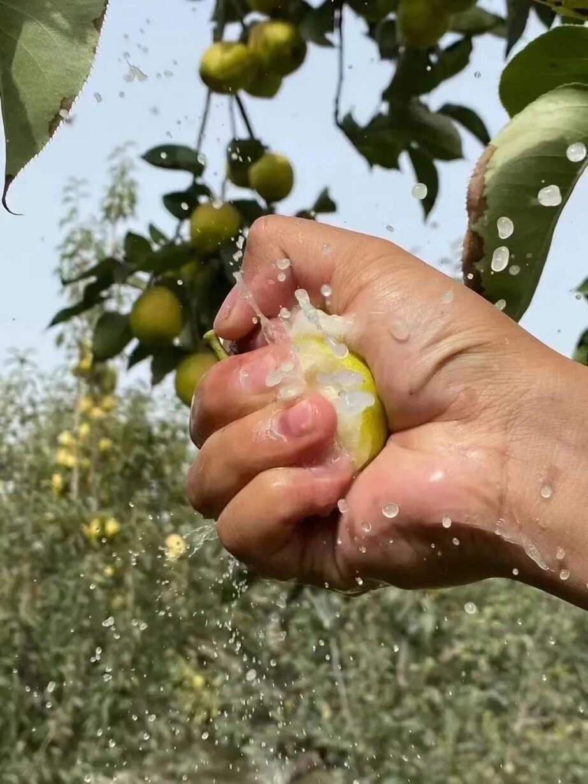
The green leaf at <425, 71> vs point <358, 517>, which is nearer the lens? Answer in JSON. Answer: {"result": "point <358, 517>"}
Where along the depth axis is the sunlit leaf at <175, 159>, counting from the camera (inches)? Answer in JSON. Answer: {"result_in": 39.1}
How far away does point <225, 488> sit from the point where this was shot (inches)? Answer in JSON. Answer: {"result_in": 28.3}
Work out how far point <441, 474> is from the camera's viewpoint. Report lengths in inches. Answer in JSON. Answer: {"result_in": 26.2}
